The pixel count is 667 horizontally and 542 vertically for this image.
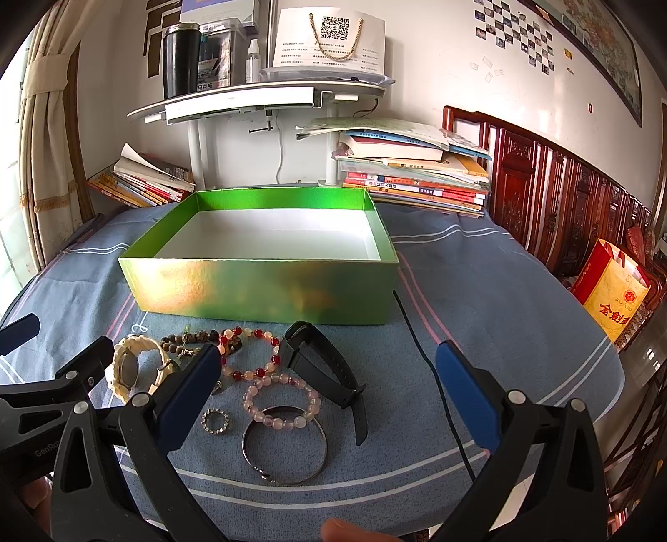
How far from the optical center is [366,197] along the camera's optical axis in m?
0.360

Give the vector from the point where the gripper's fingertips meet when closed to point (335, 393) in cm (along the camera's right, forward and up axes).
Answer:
(0.3, 3.9, -5.0)

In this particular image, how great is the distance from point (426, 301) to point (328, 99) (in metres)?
0.342

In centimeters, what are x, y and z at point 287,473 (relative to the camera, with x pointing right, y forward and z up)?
(-2.7, 12.8, -13.3)

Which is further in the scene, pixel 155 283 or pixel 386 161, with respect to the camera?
pixel 386 161

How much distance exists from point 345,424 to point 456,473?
9.3 centimetres

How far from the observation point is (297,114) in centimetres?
56.2

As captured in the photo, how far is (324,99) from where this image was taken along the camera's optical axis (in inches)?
13.66

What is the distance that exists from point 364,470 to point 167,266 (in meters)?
0.230

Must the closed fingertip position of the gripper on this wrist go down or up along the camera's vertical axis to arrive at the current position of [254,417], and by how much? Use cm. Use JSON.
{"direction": "down", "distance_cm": 6.6}

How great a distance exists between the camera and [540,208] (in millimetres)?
729

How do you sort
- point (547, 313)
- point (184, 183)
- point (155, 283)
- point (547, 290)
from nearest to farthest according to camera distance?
point (155, 283)
point (547, 313)
point (547, 290)
point (184, 183)

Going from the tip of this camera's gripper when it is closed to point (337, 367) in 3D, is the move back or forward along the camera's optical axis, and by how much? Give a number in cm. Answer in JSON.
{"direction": "forward", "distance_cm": 5.9}

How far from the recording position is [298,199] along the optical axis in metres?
0.372

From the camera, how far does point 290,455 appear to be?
0.460 ft

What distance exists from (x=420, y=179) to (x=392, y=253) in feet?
0.960

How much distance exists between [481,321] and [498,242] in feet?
0.781

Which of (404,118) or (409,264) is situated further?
(404,118)

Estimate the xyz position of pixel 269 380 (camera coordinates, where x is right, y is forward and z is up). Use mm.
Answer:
(-48, 187, -87)

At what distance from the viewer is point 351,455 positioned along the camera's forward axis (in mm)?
140

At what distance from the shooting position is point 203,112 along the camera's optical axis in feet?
1.029

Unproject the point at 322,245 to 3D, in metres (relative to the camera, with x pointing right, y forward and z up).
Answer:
(-0.011, 0.365, 0.037)

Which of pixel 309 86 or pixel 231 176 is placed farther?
pixel 231 176

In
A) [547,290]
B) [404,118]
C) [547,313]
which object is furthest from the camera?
[404,118]

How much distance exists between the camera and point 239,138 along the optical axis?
1.923 ft

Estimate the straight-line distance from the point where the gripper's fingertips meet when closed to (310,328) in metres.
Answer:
0.082

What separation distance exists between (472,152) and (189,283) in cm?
49.0
